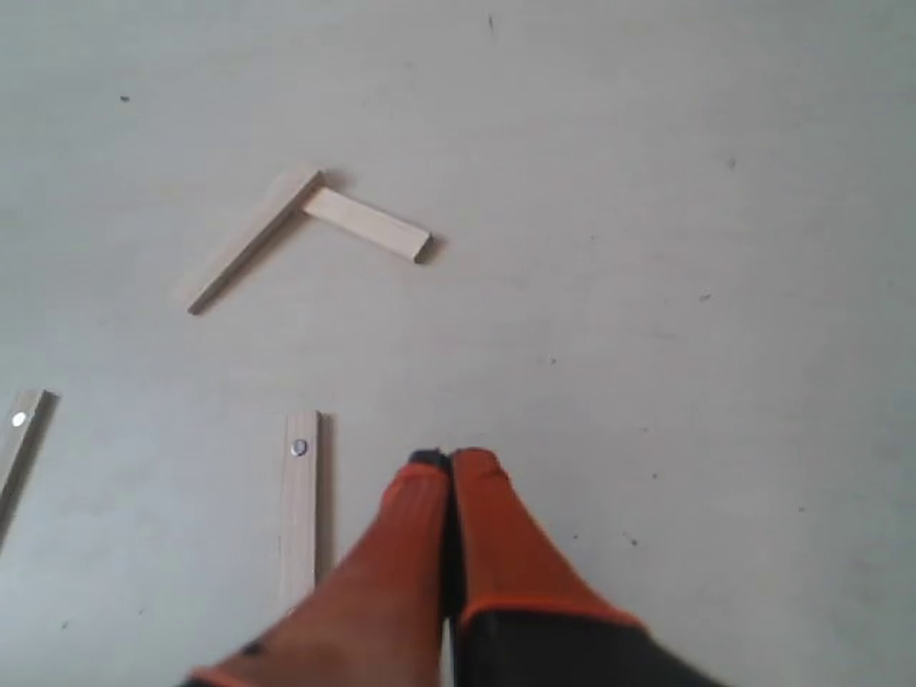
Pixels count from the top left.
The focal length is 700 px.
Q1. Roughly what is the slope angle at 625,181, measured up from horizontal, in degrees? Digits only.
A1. 0

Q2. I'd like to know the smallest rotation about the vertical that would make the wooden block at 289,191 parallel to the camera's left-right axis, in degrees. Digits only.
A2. 46

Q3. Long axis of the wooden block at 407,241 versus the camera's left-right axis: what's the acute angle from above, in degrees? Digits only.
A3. 33

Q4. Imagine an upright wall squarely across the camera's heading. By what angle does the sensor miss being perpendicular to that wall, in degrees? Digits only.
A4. 29

